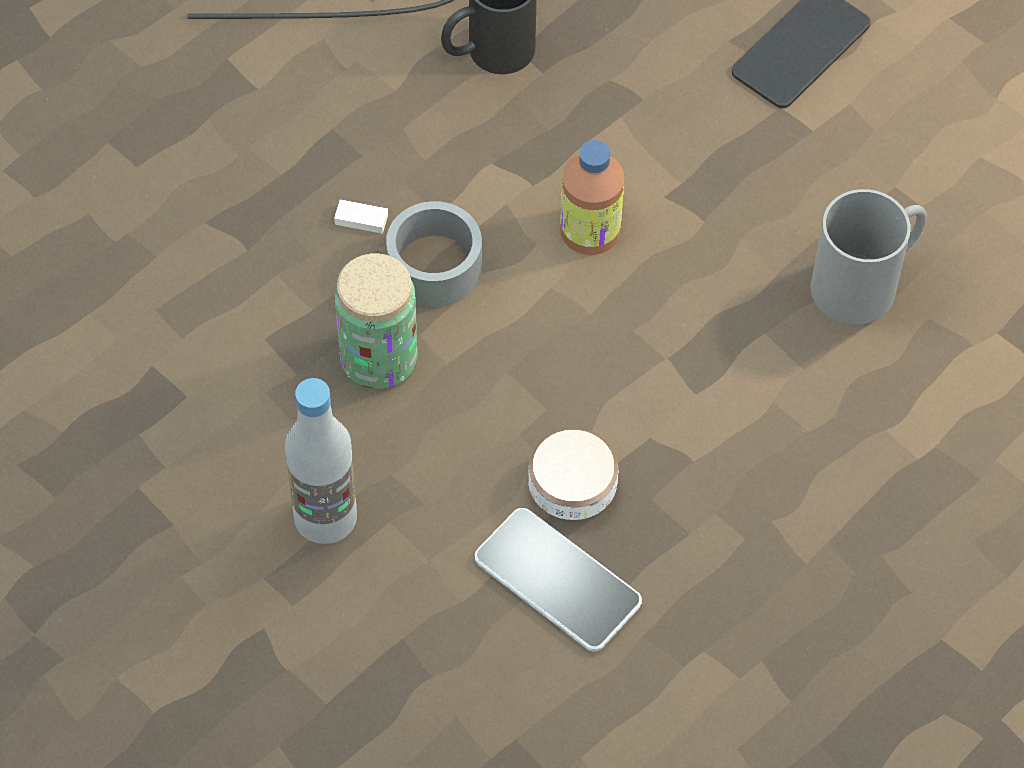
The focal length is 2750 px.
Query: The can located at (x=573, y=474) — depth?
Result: Roughly 8.5 ft.
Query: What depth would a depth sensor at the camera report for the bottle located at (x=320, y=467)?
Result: Roughly 8.1 ft.
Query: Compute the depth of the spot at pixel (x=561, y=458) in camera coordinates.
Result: Roughly 8.5 ft.
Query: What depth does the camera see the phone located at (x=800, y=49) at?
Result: Roughly 9.4 ft.
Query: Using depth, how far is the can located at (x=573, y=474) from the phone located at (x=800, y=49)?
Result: Roughly 1.9 ft.
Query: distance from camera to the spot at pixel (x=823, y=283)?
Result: Roughly 8.8 ft.
